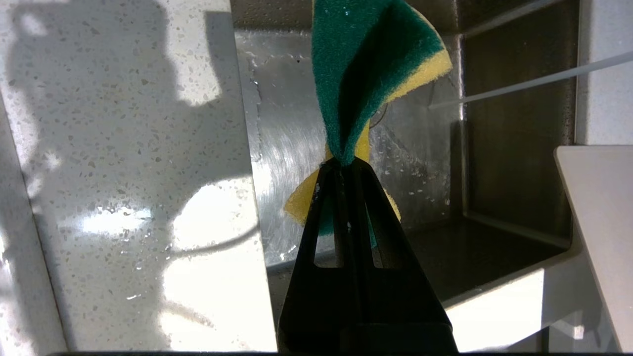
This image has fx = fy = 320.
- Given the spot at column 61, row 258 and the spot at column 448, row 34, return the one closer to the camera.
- The spot at column 61, row 258, by the look of it.
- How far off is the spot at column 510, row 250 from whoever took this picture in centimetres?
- Looks like 53.1 cm.
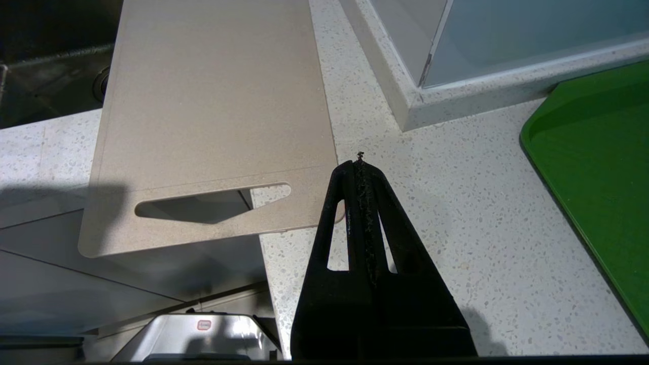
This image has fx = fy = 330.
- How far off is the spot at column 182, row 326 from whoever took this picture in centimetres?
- Looks like 87.6 cm.
